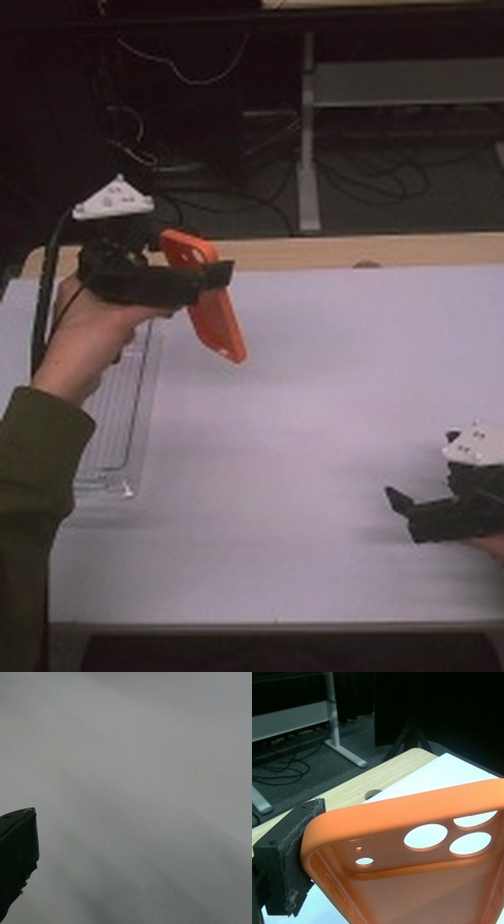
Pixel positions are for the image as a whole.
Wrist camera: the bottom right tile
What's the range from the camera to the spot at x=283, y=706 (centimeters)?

Roughly 161.3 centimeters from the viewpoint.

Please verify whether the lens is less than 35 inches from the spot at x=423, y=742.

no

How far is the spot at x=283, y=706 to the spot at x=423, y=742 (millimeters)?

Roughly 1001 millimeters.

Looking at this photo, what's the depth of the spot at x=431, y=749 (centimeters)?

The spot at x=431, y=749 sits about 162.5 centimeters away.

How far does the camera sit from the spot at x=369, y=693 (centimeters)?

The spot at x=369, y=693 sits about 235.0 centimeters away.

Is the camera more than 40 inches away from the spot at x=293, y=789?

yes

